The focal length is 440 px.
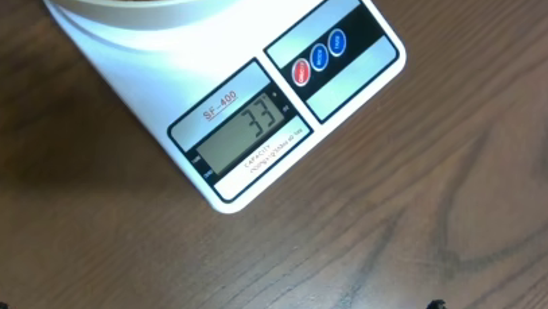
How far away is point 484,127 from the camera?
0.30 meters

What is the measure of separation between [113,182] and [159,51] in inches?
3.17

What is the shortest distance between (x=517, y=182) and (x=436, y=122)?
0.07 metres

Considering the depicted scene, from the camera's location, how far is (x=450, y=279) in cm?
28.0

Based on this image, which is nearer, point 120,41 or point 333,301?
point 120,41

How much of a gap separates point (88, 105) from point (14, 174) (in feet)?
0.20

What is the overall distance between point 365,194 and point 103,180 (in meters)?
0.16

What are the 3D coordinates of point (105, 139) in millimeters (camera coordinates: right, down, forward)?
(-101, -9, 255)

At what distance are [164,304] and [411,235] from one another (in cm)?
15.6

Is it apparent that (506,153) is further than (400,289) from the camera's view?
Yes

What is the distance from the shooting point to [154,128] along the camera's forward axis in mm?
241

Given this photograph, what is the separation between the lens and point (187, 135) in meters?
0.24

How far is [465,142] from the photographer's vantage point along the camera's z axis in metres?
0.30

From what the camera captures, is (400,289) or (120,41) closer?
(120,41)

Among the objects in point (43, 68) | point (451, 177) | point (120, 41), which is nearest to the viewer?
point (120, 41)

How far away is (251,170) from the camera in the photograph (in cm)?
25.2

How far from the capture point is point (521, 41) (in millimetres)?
314

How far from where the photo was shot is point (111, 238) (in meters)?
0.25

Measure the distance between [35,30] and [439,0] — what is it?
0.26 metres

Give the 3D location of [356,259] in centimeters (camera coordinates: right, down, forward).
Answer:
(4.9, 6.4, 27.1)

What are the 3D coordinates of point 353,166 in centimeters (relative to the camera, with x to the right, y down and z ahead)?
(4.8, 0.8, 28.0)

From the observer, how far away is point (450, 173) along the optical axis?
0.29 meters

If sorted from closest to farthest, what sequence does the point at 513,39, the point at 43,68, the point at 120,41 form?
1. the point at 120,41
2. the point at 43,68
3. the point at 513,39
